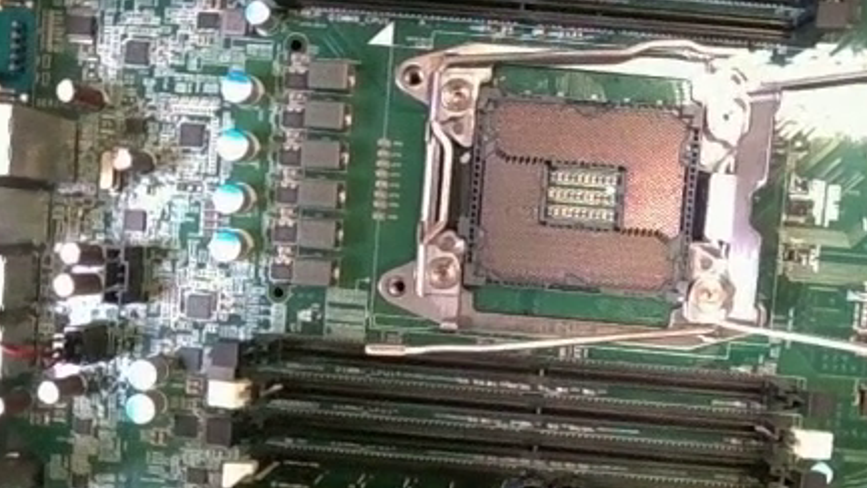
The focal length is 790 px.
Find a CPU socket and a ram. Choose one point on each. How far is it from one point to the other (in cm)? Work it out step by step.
CPU socket: at (576, 187), depth: about 21.0 cm
Ram: at (394, 480), depth: about 21.0 cm
Gap in the image plane: about 9.2 cm
Depth gap = 21.0 - 21.0 = 0.0 cm
Straight-line distance = sqrt(gap in the image plane^2 + depth gap^2) = sqrt(9.2^2 + 0.0^2) = 9.2 cm
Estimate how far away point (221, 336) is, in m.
0.215
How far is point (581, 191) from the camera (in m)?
0.209
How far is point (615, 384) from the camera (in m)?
0.210
